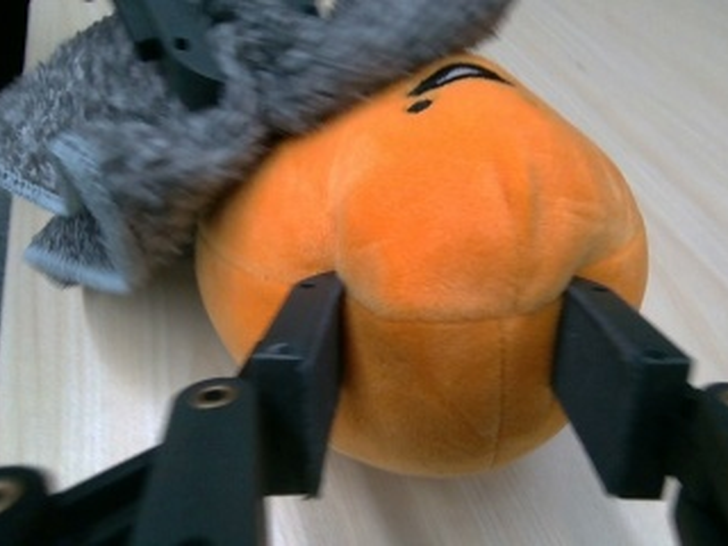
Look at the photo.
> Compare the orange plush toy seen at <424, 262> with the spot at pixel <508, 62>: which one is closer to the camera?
The orange plush toy seen at <424, 262>.
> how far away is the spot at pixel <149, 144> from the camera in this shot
12.0 cm.
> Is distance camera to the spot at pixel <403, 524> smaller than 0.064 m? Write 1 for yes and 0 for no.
0
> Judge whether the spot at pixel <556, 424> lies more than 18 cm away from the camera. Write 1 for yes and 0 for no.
0
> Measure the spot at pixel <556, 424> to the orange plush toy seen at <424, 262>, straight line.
4.6 cm.
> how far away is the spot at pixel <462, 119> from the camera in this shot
8.7 cm.
